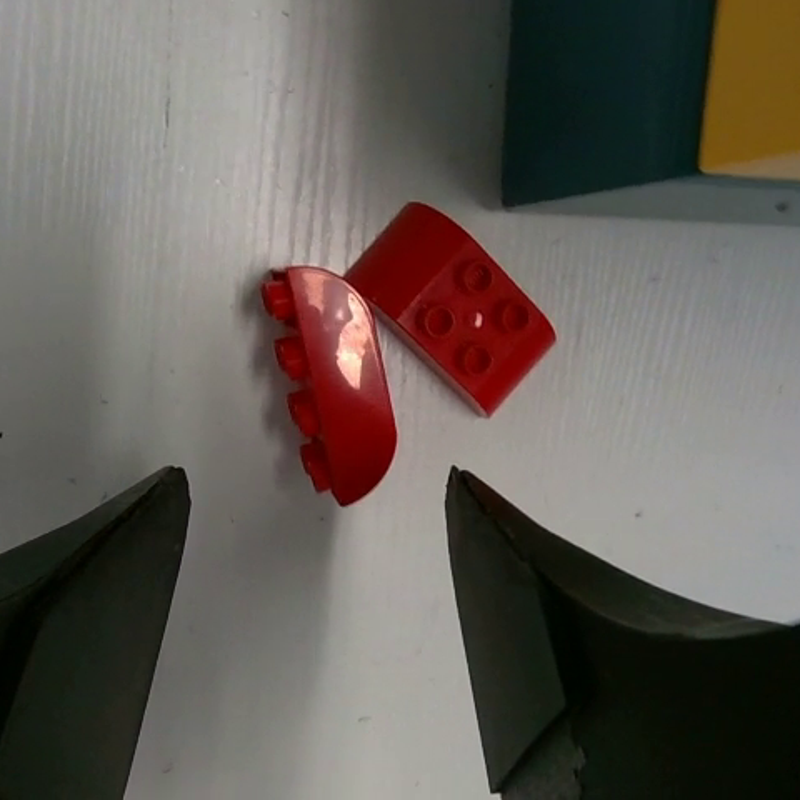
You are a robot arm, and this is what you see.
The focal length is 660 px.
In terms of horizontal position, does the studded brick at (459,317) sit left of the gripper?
No.
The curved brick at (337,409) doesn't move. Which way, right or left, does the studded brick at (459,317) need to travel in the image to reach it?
left
